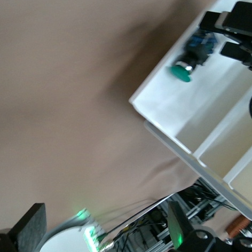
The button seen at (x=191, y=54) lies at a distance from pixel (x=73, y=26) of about 0.19 m.
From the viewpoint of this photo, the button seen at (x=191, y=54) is 0.34 m away.
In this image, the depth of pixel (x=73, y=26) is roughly 0.30 m.
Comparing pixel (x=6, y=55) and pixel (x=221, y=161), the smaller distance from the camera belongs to pixel (x=6, y=55).
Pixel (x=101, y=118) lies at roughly 0.42 m from the camera.
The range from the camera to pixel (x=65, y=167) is 0.44 m.
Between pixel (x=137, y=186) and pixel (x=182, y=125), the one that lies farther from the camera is pixel (x=137, y=186).
